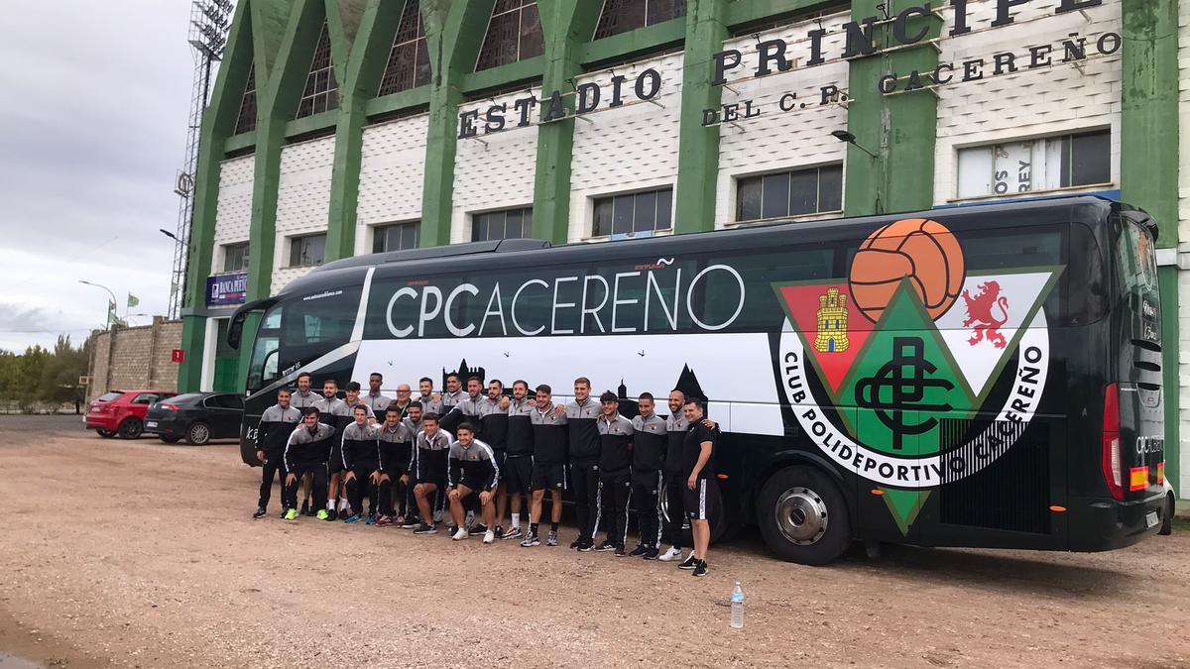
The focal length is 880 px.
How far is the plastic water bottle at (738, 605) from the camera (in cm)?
607.8
